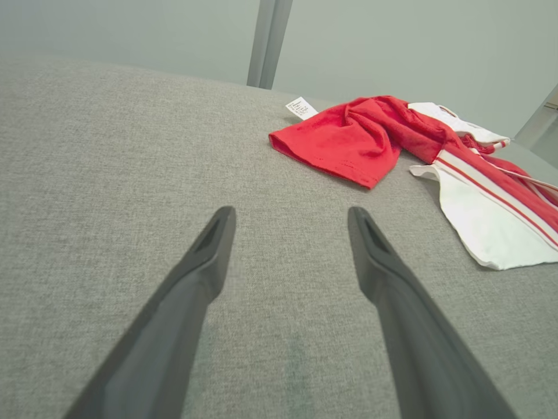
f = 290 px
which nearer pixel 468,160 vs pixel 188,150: pixel 188,150
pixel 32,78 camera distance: 265 millimetres
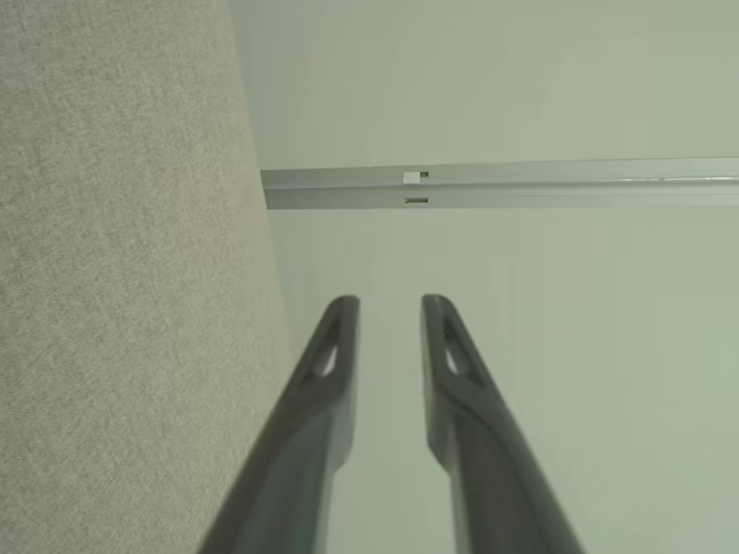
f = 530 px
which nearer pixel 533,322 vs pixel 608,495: pixel 533,322
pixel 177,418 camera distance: 273 millimetres
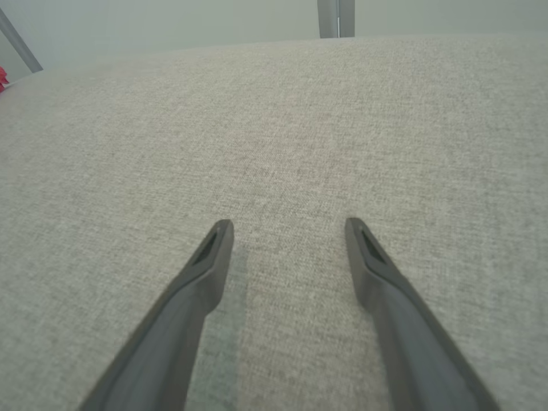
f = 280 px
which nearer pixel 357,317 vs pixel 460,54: pixel 357,317
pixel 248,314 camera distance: 97 millimetres
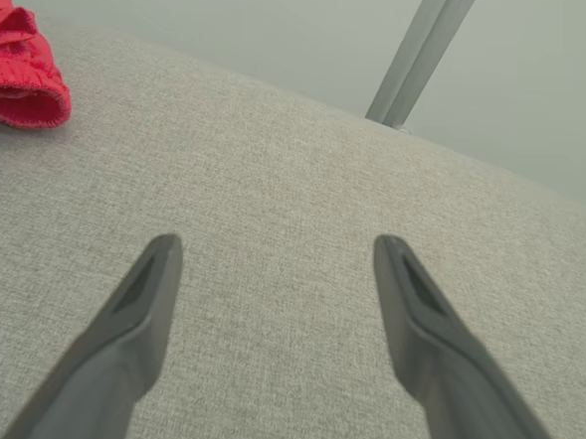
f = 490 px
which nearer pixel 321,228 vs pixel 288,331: pixel 288,331
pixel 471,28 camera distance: 725 millimetres
